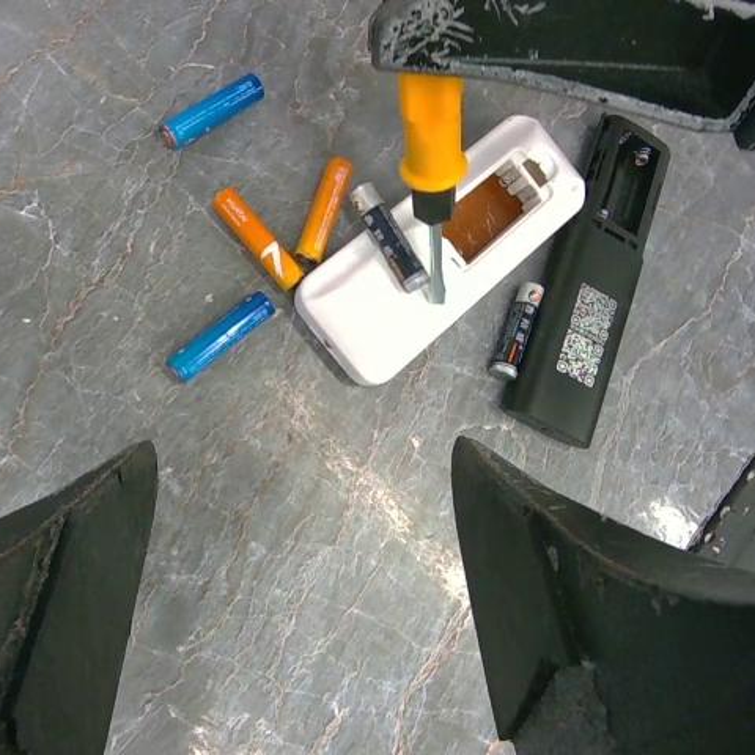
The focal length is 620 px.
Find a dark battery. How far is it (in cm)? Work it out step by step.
Position in the image: (519, 318)
Edge pixels: (500, 379), (531, 282)
Size in the image = √((531 - 500)² + (379 - 282)²) = 102 px
True size ≈ 4.3 cm
Distance = focal length · true size / size in the image = 620 · 4.3 / 102 = 26.1 cm
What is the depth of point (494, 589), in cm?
11.5
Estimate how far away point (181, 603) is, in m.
0.211
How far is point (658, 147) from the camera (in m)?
0.280
